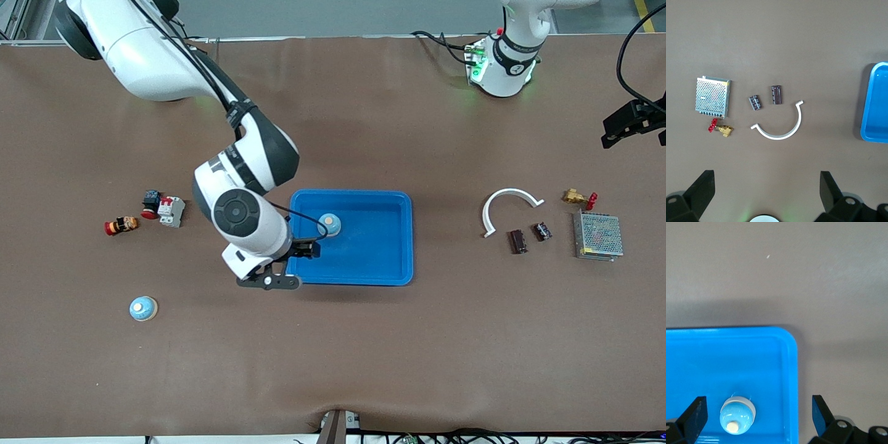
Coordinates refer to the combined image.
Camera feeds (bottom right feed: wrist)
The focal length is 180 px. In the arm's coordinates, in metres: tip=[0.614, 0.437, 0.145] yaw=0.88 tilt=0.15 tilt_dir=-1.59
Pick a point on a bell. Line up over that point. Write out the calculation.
Bell: pixel (736, 416)
Spot straight below the gripper: (774, 351)
Gap right in the picture ≈ -0.059 m
Gap up in the picture ≈ -0.105 m
Picture right, in the arm's axes = (cos(yaw), sin(yaw)) = (cos(0.88), sin(0.88)) = (0.637, 0.771)
Picture up, in the arm's axes = (-sin(yaw), cos(yaw)) = (-0.771, 0.637)
Move = gap right × picture right + gap up × picture up = -0.059 × (0.637, 0.771) + (-0.105) × (-0.771, 0.637) = (0.043, -0.112) m
New position = tip + move = (0.614, 0.437) + (0.043, -0.112) = (0.657, 0.325) m
Distance to move = √(0.043² + (-0.112)²) = 0.120 m
Lined up before moving (within 0.02 m)? 0.120 ≥ 0.02, so no
